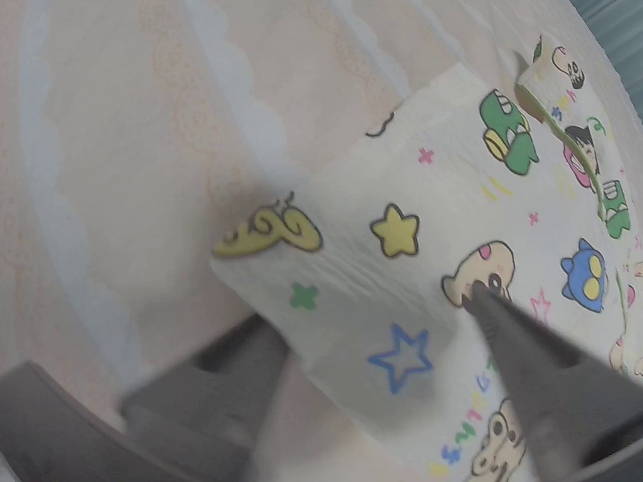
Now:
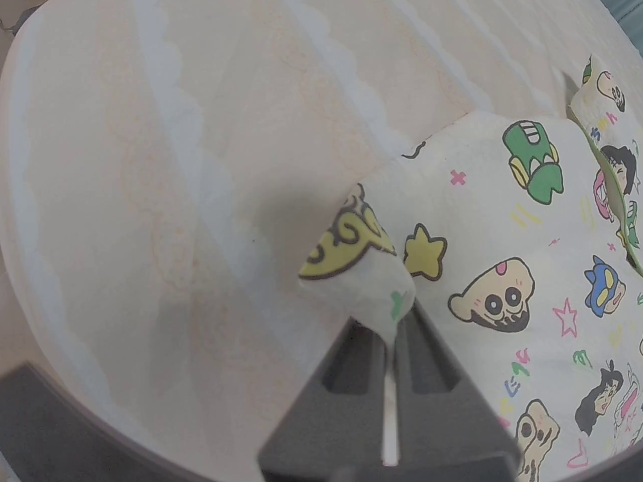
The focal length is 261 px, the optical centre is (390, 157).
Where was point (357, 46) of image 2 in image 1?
[240, 7]
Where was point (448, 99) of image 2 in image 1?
[345, 66]
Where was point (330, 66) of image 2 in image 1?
[200, 28]
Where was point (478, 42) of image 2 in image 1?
[404, 11]
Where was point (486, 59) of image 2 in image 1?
[410, 28]
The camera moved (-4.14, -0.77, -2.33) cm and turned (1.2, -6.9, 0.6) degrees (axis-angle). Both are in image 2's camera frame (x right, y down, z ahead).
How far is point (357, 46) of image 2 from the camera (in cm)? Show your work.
Same point in image 1: (240, 7)
Lens distortion: too large to triangulate
Depth: about 13.7 cm
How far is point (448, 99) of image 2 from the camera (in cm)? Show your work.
Same point in image 1: (345, 66)
Lens distortion: small
Corrected for the turn = (345, 66) rotated by (-1.2, 6.9, -0.6) degrees = (376, 74)
Shift in x = 376 - 448 = -72 px
Pixels from centre = 376 - 390 = -14 px
Depth = (focal length * move right - pixels from centre * move ahead) / shift = (261 * (-4.14) - (-14) * (-2.33)) / (-72) = (-1080.54 - 32.62) / (-72) = -1113.16 / (-72) = 15.5 cm
